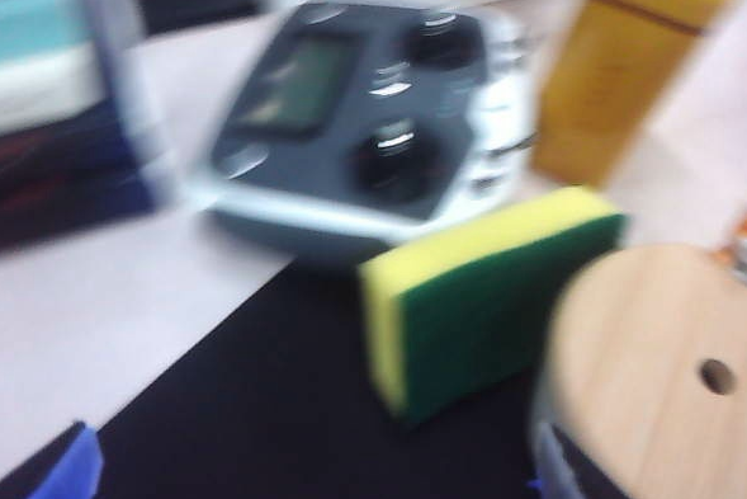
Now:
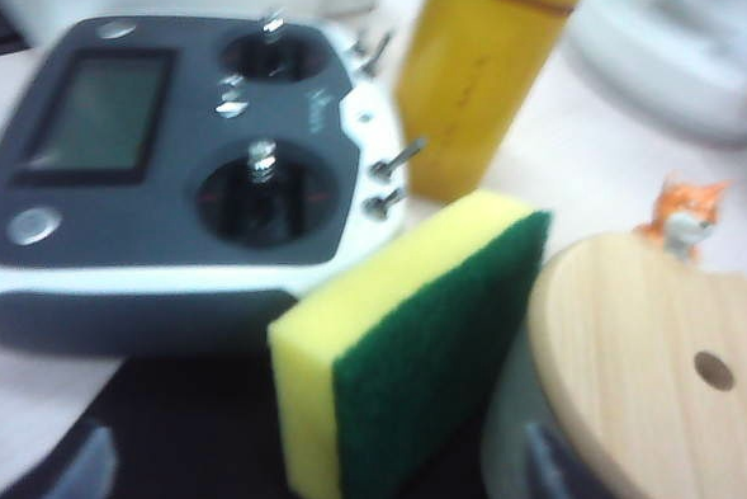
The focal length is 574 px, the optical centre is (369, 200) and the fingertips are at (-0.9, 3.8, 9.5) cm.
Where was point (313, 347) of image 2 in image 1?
[387, 284]
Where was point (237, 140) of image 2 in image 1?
[389, 116]
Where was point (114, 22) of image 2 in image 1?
[327, 6]
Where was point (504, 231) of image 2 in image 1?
[578, 225]
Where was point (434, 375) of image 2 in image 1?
[490, 325]
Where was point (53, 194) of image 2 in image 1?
[258, 141]
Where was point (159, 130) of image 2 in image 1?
[337, 100]
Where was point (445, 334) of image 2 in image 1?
[501, 297]
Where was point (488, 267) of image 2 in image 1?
[556, 250]
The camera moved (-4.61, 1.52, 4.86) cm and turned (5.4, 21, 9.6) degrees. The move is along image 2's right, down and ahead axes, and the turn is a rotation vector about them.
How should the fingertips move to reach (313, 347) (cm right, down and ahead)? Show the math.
In image 1: (387, 284)
Lens distortion: small
With the camera's turn undone = (387, 284) rotated by (-5.4, -21, -9.6) degrees = (188, 361)
Parallax in x = 188 − 313 = -125 px
Pixels from centre = 188 − 369 = -181 px
Depth = (focal length × move right − pixels from centre × move ahead) / parallax = (574 × (-4.61) − (-181) × 4.86) / (-125) = (-2646.14 − (-879.66)) / (-125) = -1766.48 / (-125) = 14.1 cm
Right of the camera = (x − centre x) × depth / focal length = (313 − 369) × 14.1 / 574 = -1.4 cm
Down from the camera = (y − centre y) × depth / focal length = (347 − 200) × 14.1 / 574 = 3.6 cm
Offset = (right, down, depth) − fingertips = (-1.4, 3.6, 14.1) − (-0.9, 3.8, 9.5) = (-0.5, -0.2, 4.6) cm
Would the fingertips close on that exact spot? no
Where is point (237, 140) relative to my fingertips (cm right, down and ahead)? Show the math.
In image 1: (389, 116)
Lens distortion: small
With the camera's turn undone = (389, 116) rotated by (-5.4, -21, -9.6) degrees = (162, 184)
Parallax in x = 162 − 237 = -75 px
Pixels from centre = 162 − 369 = -207 px
Depth = (focal length × move right − pixels from centre × move ahead) / parallax = (574 × (-4.61) − (-207) × 4.86) / (-75) = (-2646.14 − (-1006.02)) / (-75) = -1640.12 / (-75) = 21.9 cm
Right of the camera = (x − centre x) × depth / focal length = (237 − 369) × 21.9 / 574 = -5.0 cm
Down from the camera = (y − centre y) × depth / focal length = (140 − 200) × 21.9 / 574 = -2.3 cm
Offset = (right, down, depth) − fingertips = (-5.0, -2.3, 21.9) − (-0.9, 3.8, 9.5) = (-4.1, -6.1, 12.4) cm
Would the fingertips close on that exact spot? no
